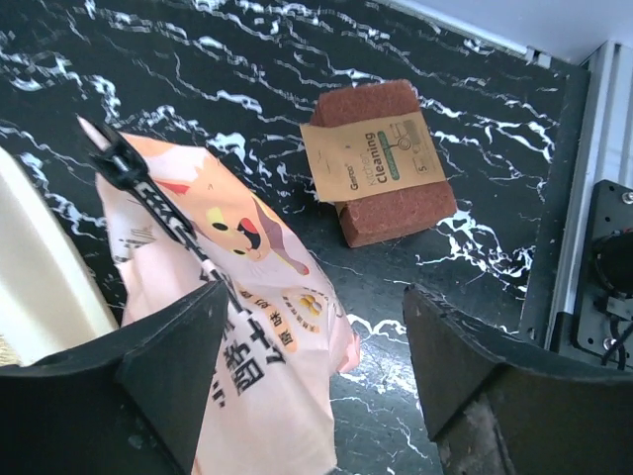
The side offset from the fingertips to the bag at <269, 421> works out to 2.1 cm left.
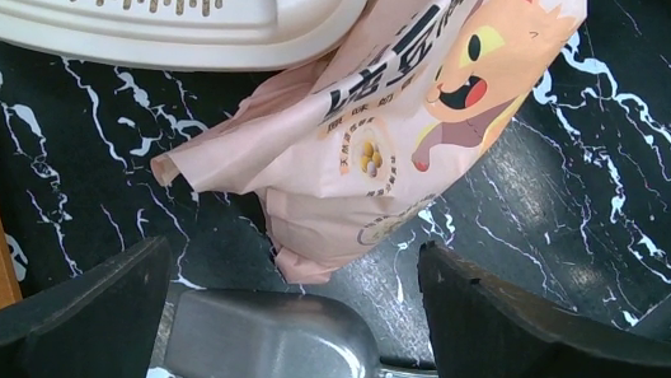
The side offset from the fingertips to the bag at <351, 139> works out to 2.5 cm right.
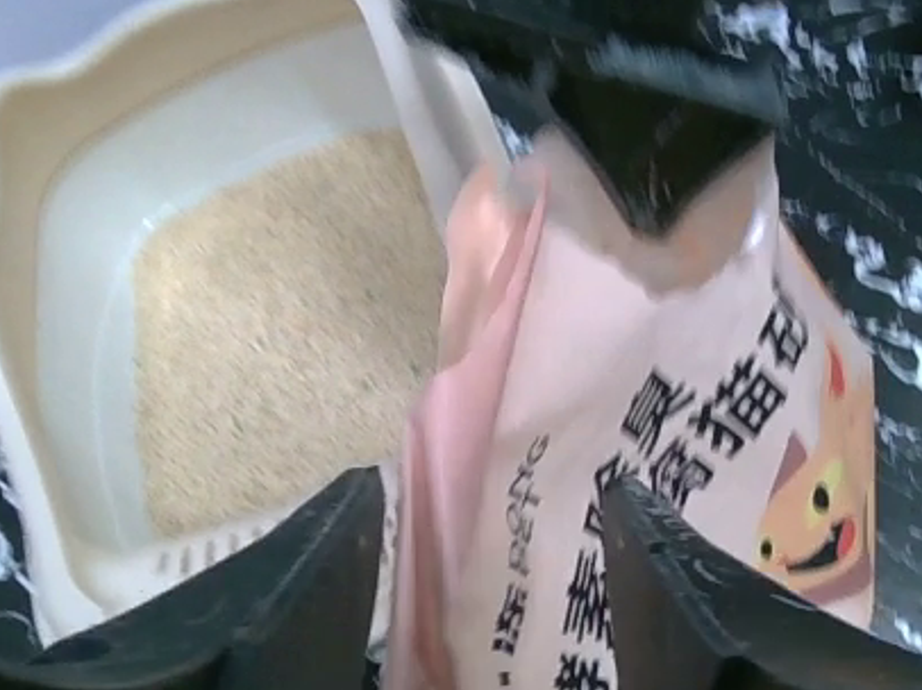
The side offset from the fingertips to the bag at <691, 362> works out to 5.3 cm right.
